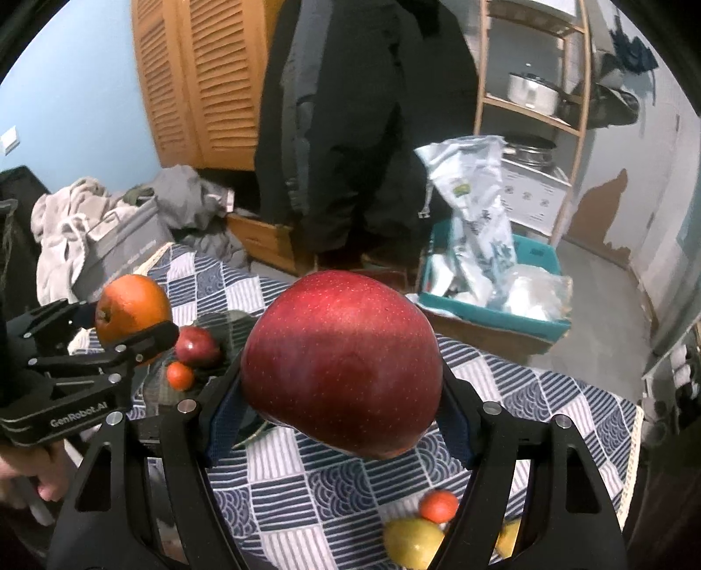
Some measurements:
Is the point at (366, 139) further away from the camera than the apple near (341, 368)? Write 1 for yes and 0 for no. 1
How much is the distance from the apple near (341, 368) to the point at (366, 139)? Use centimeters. 50.1 centimeters
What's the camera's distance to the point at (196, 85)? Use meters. 0.608 meters
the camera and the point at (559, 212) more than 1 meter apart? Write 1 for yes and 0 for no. 0
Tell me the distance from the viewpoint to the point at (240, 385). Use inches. 3.5 inches
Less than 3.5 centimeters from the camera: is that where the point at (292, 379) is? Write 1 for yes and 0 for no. 0
